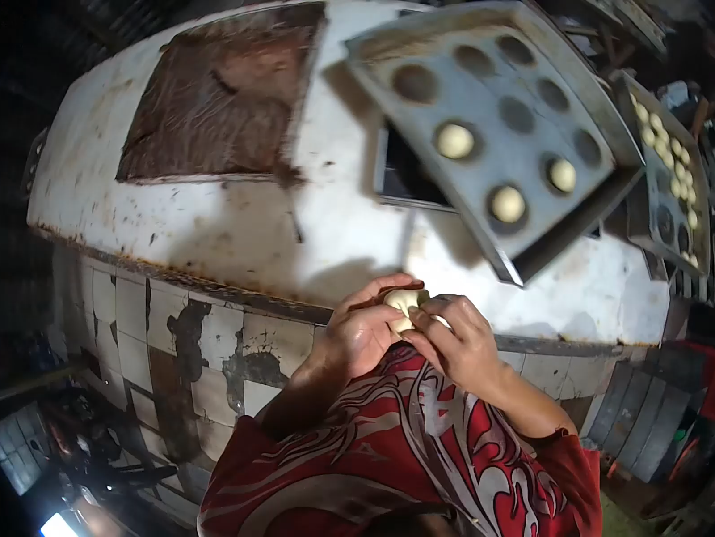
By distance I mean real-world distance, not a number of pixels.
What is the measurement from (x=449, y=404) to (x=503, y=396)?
73 millimetres

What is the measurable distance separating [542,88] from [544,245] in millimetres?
300

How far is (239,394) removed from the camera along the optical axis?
135.2 centimetres

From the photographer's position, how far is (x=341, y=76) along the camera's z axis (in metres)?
0.425

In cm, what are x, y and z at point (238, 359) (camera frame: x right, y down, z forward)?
(-65.9, 49.5, 134.8)

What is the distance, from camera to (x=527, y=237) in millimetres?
345

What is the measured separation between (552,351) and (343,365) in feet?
1.458

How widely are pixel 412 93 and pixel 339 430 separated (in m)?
0.457

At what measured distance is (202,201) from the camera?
0.449 metres

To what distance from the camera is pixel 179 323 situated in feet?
4.533

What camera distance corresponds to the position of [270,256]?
0.438m

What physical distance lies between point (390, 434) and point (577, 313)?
1.464 ft

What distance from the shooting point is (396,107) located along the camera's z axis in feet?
1.153

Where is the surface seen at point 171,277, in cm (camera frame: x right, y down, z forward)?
(-37.9, 1.8, 46.3)

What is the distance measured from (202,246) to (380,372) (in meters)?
0.385

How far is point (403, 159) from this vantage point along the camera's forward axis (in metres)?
0.419

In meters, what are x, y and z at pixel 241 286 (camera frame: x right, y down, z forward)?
(-0.204, 0.032, 0.451)

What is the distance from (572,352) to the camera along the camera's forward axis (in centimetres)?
43.6
